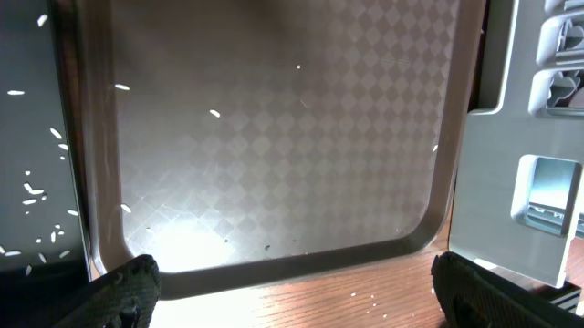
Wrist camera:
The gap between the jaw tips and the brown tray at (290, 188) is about 13.8 centimetres.
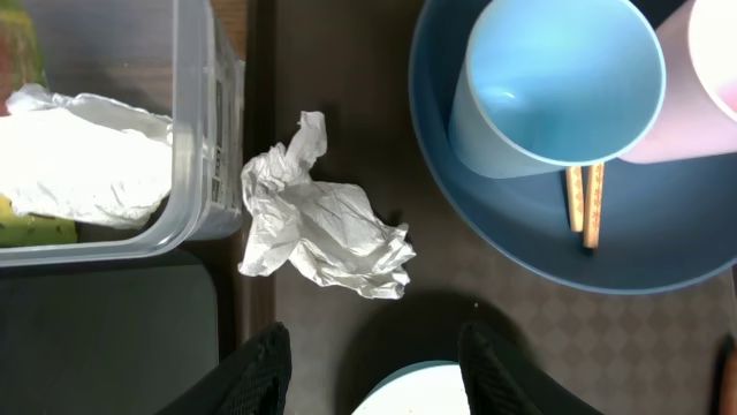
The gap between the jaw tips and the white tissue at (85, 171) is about 17.6 centimetres.
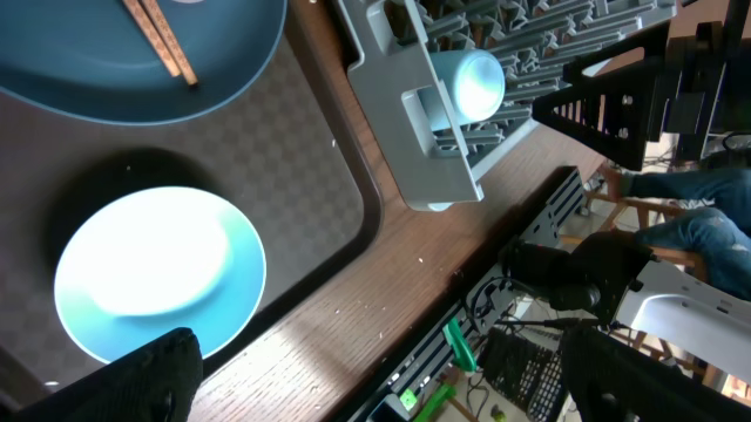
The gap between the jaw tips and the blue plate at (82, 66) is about 26.7 centimetres.
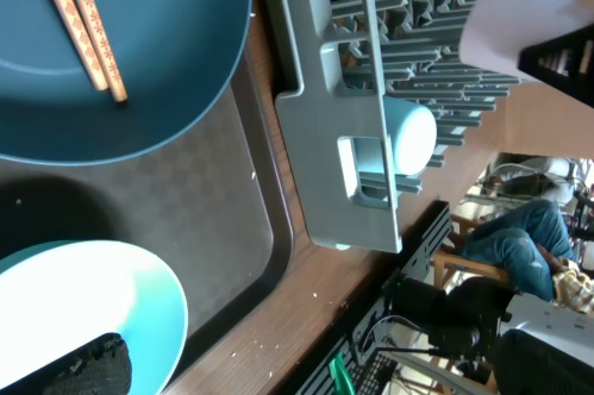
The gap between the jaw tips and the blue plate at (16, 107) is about 18.9 centimetres.
